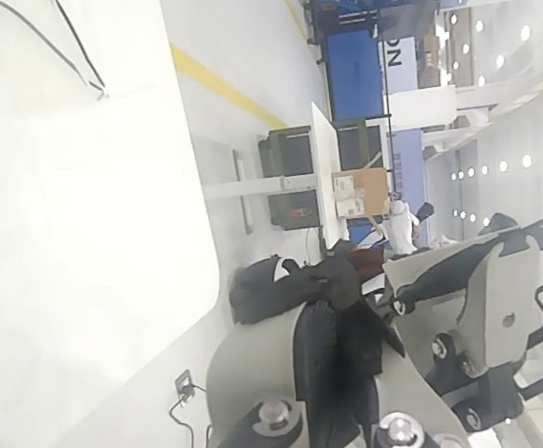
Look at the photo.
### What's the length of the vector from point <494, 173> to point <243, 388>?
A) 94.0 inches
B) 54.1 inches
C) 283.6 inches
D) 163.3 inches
C)

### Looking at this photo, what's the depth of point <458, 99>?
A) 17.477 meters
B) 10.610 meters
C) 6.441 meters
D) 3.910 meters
C)

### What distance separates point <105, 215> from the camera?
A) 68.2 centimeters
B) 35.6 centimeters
B)

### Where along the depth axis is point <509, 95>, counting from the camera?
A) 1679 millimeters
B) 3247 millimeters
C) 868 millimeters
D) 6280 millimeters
D)

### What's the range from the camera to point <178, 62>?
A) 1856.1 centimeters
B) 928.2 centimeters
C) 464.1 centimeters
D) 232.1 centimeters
D)

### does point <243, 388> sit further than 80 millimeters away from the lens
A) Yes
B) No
A)

